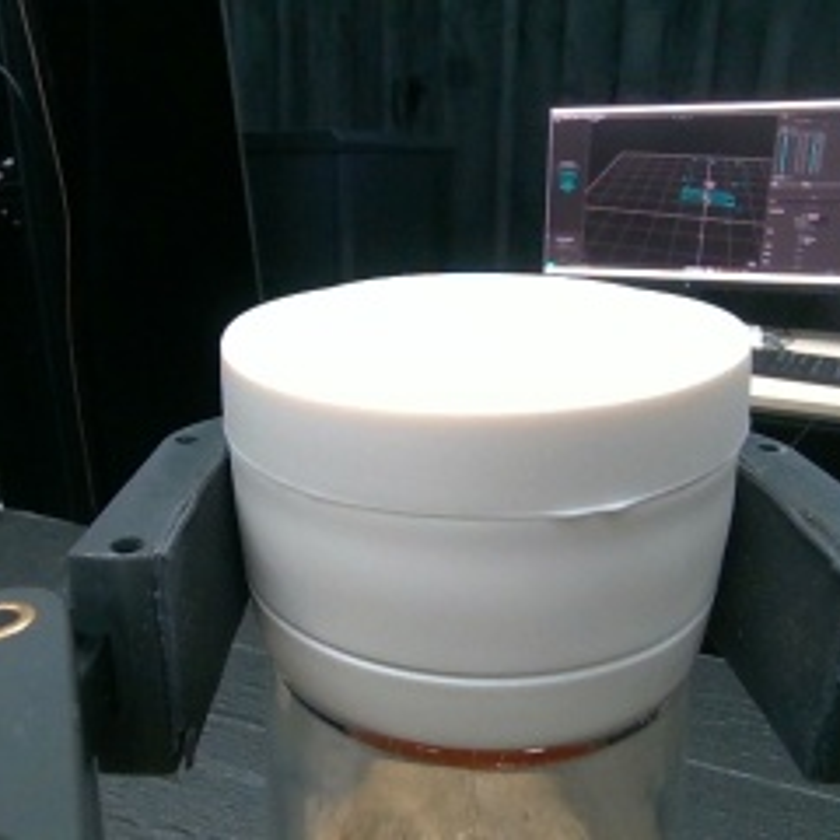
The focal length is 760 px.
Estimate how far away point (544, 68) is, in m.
1.733
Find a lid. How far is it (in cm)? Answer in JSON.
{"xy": [442, 393], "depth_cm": 6.8}
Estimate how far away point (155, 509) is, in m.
0.079
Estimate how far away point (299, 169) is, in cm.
139.8
